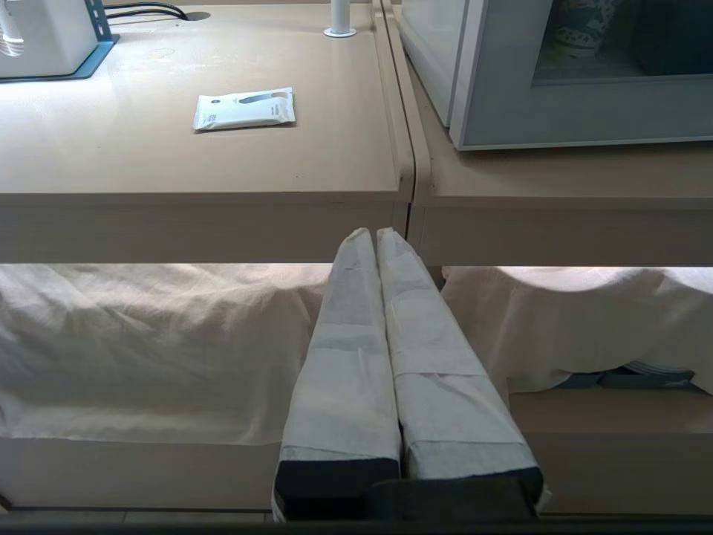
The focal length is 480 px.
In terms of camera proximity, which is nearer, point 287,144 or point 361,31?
point 287,144

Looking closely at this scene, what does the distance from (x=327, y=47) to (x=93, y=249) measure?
501mm

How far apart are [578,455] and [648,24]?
2.355ft

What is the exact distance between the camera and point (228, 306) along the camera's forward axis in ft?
2.581

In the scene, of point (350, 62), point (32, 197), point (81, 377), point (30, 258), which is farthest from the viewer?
point (81, 377)

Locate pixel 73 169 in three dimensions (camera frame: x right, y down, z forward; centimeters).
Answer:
(-30.9, -10.6, 50.8)

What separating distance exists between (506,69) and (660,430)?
0.722 meters

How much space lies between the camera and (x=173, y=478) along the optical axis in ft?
3.131

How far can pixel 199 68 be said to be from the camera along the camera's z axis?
724mm

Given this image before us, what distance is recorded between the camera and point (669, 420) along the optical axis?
0.874m

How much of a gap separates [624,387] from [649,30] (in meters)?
0.622

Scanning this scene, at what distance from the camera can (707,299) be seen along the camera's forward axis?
29.87 inches

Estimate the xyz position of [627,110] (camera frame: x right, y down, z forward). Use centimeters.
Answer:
(28.2, -16.4, 52.1)

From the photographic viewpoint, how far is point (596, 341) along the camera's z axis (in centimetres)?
82.2

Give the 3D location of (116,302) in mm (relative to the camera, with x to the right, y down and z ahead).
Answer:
(-412, 59, 800)

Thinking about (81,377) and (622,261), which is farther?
(81,377)

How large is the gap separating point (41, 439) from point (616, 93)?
3.337ft

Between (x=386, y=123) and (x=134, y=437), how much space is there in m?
0.681

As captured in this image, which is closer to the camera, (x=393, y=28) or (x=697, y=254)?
(x=697, y=254)

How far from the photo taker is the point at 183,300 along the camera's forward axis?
0.798 m

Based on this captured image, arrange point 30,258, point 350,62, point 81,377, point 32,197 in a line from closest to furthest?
point 32,197 → point 30,258 → point 350,62 → point 81,377

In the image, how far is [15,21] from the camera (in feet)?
2.106

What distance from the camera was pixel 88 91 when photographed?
66.1 cm
